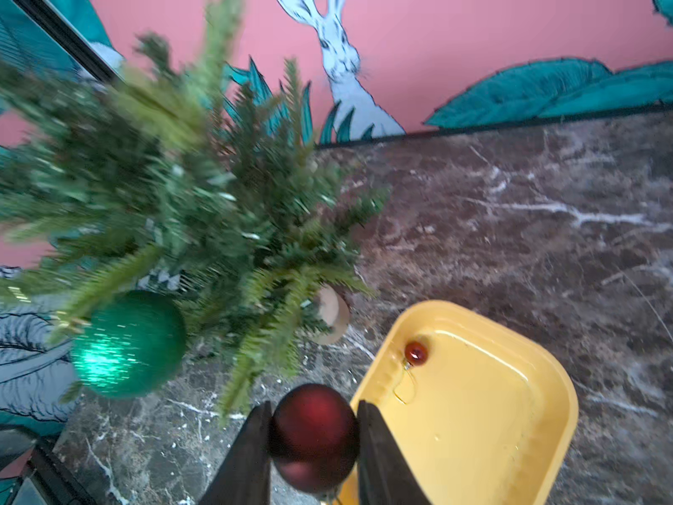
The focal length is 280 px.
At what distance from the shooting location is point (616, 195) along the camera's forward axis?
1.249 feet

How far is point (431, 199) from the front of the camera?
1.523 feet

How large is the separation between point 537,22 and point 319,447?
510 millimetres

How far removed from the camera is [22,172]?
0.128m

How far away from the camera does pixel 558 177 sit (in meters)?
0.413

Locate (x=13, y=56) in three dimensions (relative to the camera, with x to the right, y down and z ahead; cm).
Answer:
(-60.7, -34.4, 47.9)

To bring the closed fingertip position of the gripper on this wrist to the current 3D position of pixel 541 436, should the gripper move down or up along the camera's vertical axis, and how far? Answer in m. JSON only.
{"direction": "down", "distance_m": 0.111}

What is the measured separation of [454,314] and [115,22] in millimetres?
758

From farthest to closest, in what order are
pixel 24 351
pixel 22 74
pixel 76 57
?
pixel 76 57 → pixel 24 351 → pixel 22 74

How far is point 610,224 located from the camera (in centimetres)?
36.9

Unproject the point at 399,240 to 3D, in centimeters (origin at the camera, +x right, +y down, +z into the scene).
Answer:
(9.5, -1.7, 45.2)

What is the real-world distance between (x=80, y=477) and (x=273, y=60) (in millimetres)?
795

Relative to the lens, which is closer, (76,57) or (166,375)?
(166,375)

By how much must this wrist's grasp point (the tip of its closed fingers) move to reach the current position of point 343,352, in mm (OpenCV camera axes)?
(17, 81, 313)

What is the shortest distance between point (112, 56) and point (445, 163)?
2.362ft

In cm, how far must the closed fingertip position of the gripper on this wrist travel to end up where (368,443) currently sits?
2.6

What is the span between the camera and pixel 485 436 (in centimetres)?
31.6

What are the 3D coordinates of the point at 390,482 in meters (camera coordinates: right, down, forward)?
(0.012, 0.047, 0.063)

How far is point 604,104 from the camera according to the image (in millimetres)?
447

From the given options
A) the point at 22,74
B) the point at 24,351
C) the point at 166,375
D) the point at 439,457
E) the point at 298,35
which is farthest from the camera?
the point at 24,351

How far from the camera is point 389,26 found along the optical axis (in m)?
0.424

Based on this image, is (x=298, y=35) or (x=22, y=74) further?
(x=298, y=35)

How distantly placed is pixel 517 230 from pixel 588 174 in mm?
108

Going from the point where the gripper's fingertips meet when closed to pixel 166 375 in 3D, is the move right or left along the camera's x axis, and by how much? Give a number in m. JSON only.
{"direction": "left", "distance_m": 0.086}

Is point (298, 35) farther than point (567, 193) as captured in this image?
Yes

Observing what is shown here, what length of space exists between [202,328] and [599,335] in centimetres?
39.5

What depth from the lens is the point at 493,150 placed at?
1.518ft
